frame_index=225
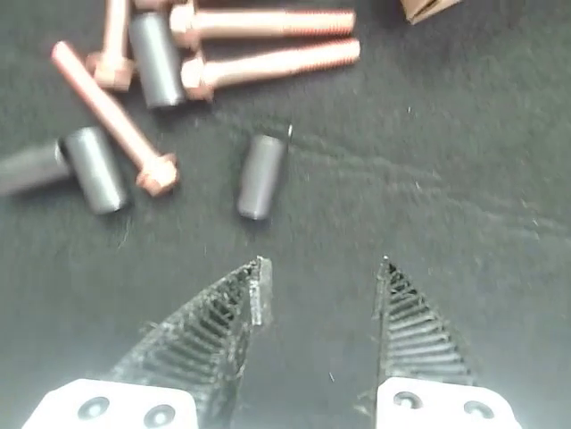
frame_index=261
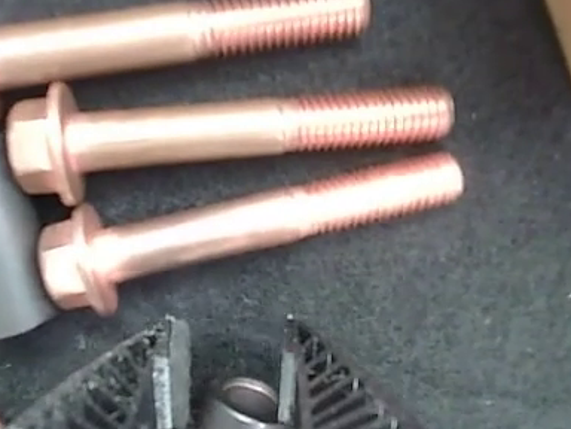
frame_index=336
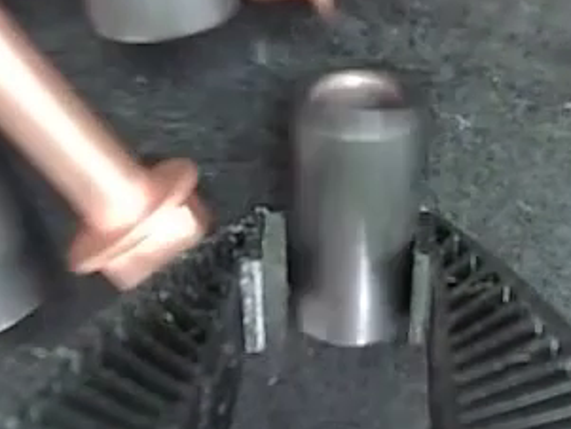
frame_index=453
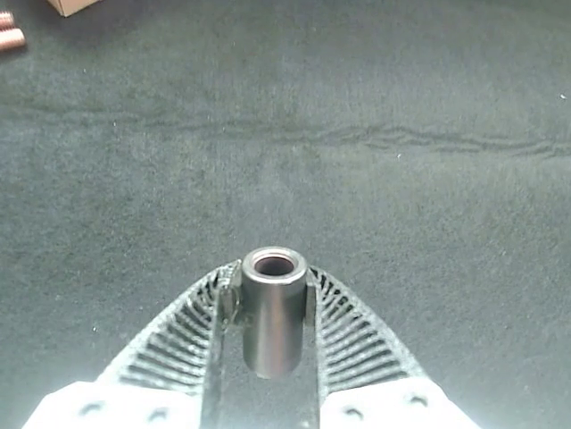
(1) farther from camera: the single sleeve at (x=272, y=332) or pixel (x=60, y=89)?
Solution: Pixel (x=60, y=89) is the more distant one.
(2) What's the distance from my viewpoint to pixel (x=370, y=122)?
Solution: I'd estimate 29cm.
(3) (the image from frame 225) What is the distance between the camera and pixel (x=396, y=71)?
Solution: That's 18cm.
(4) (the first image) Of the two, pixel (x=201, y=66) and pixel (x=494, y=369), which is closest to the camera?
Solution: Pixel (x=201, y=66), by the look of it.
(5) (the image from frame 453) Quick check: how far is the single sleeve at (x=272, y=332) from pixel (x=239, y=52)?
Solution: It's about 21cm.
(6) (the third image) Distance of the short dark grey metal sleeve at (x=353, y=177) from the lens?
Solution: I'd estimate 11cm.
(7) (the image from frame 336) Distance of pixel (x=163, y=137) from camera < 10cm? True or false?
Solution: false
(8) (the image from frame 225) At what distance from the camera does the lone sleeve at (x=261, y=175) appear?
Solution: 19cm or so.
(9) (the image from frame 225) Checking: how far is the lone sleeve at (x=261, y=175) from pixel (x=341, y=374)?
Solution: Roughly 12cm.
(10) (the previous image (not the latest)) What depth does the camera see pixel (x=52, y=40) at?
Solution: The camera is 12cm from pixel (x=52, y=40).
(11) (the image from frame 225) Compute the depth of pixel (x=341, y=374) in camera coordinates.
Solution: Pixel (x=341, y=374) sits about 22cm away.
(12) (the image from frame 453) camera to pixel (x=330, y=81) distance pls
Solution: It's about 29cm away.
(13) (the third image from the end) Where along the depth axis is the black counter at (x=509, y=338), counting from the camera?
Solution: The camera is 14cm from the black counter at (x=509, y=338).
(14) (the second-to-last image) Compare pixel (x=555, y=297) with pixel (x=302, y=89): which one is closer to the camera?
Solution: pixel (x=302, y=89)
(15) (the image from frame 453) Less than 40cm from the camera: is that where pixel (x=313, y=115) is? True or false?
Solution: true
